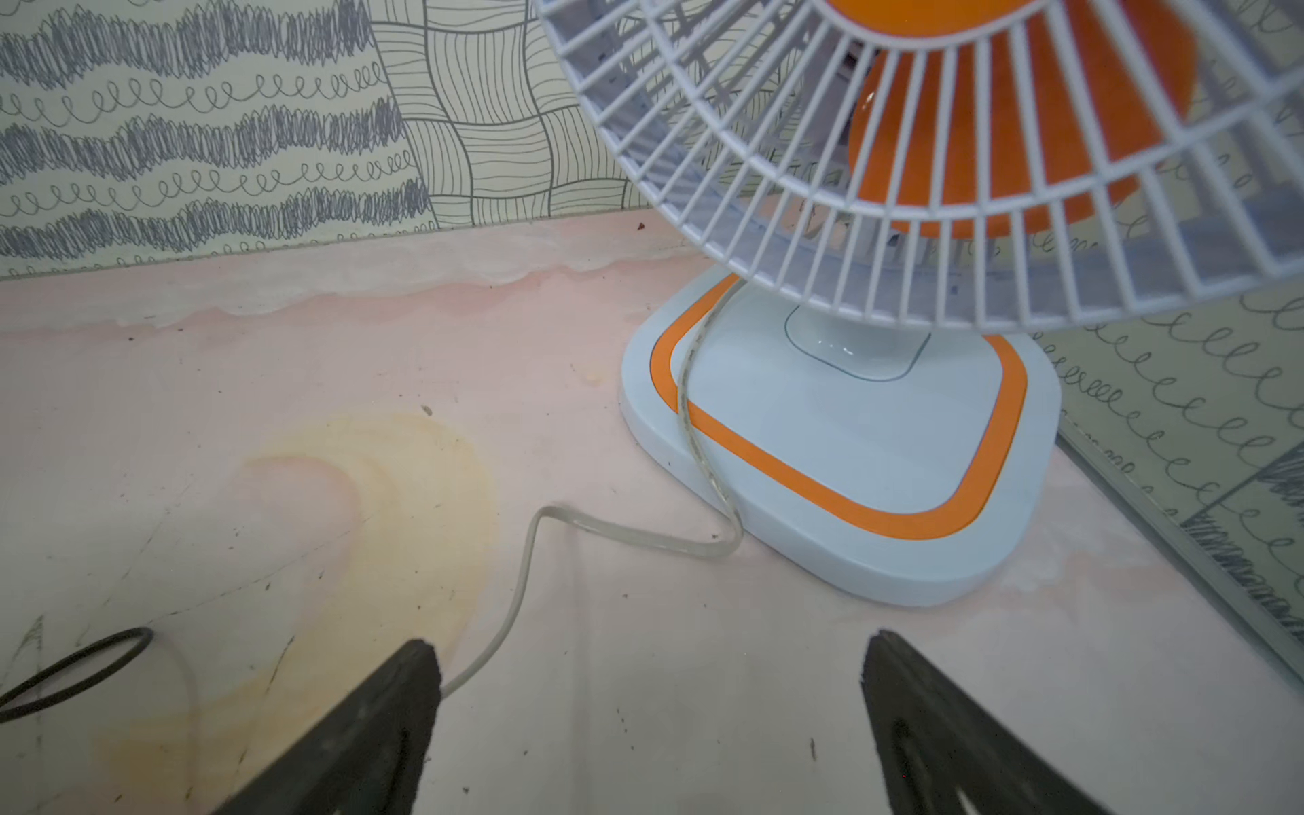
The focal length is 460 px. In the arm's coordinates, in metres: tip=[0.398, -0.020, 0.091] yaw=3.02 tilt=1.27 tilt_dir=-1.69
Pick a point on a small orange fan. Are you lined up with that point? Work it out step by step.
Small orange fan: at (1107, 80)
Where the gripper would land, going straight down: (650, 748)
Offset right in the image ≈ 0.086 m
Offset up in the image ≈ 0.065 m
Image right, in the arm's axes = (cos(yaw), sin(yaw)) = (cos(3.02), sin(3.02)) = (-0.993, 0.121)
Image up, in the arm's axes = (-sin(yaw), cos(yaw)) = (-0.121, -0.993)
Move = offset right × image right + offset up × image up = 0.086 × (-0.993, 0.121) + 0.065 × (-0.121, -0.993) = (-0.093, -0.054) m
Target = tip + move = (0.398, -0.020) + (-0.093, -0.054) = (0.305, -0.074) m
Distance to move = √((-0.093)² + (-0.054)²) = 0.108 m
Lined up (within 0.02 m)? 0.108 ≥ 0.02, so no
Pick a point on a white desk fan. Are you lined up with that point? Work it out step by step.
White desk fan: at (885, 154)
Where the gripper would land, going straight down: (650, 748)
Offset right in the image ≈ 0.057 m
Offset up in the image ≈ 0.083 m
Image right, in the arm's axes = (cos(yaw), sin(yaw)) = (cos(3.02), sin(3.02)) = (-0.993, 0.121)
Image up, in the arm's axes = (-sin(yaw), cos(yaw)) = (-0.121, -0.993)
Move = offset right × image right + offset up × image up = 0.057 × (-0.993, 0.121) + 0.083 × (-0.121, -0.993) = (-0.067, -0.076) m
Target = tip + move = (0.398, -0.020) + (-0.067, -0.076) = (0.331, -0.096) m
Distance to move = √((-0.067)² + (-0.076)²) = 0.101 m
Lined up (within 0.02 m)? 0.101 ≥ 0.02, so no
